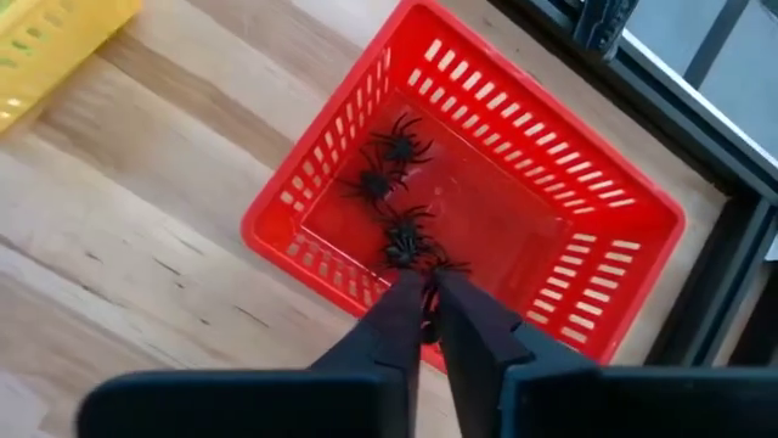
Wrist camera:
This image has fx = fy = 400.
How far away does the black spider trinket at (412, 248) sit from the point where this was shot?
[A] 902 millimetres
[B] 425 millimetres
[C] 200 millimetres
C
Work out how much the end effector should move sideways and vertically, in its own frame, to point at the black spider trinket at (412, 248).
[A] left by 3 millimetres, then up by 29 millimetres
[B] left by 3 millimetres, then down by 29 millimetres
B
